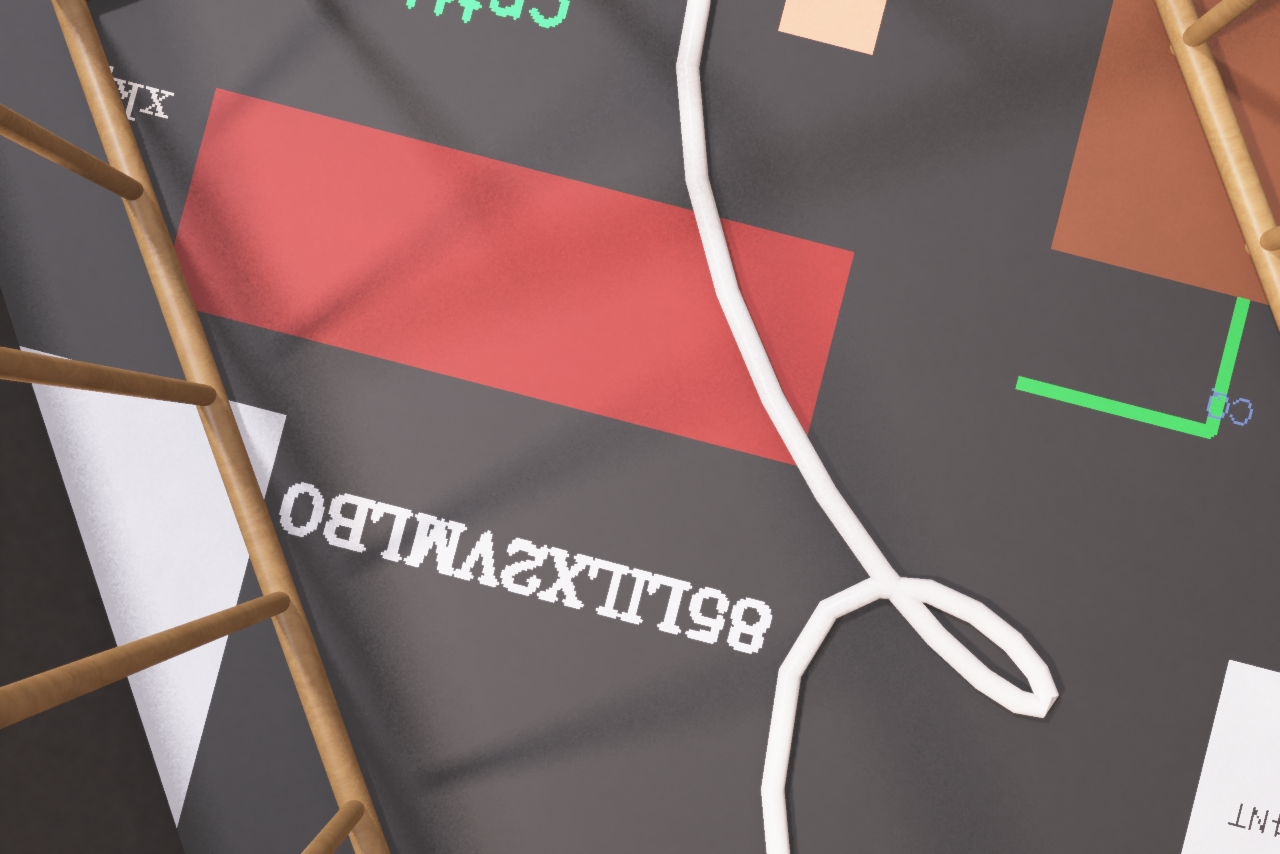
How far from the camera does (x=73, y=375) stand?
240 millimetres

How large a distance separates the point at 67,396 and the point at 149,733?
79 mm

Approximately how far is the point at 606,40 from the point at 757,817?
7.15 inches

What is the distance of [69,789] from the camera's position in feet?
0.92

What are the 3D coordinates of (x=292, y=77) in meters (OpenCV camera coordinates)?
(-0.080, -0.081, 0.331)

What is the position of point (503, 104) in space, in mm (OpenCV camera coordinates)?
(-32, -74, 330)

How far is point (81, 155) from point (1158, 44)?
0.24m

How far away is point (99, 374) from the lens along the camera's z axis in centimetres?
25.1

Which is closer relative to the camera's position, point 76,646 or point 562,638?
point 76,646

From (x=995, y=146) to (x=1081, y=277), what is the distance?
3.6 centimetres

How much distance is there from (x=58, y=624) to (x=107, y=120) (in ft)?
0.37

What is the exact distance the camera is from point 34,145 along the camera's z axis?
0.877 ft

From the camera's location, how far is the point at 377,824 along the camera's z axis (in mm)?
320

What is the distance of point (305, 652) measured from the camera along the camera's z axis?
31.9 cm

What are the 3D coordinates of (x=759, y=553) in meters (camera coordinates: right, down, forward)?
(0.027, 0.029, 0.328)

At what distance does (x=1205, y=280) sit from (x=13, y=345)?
272 mm

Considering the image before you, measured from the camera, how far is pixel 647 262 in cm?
32.9

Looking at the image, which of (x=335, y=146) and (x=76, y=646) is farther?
(x=335, y=146)

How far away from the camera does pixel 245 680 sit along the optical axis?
327 mm

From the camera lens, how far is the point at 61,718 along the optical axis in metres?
0.29
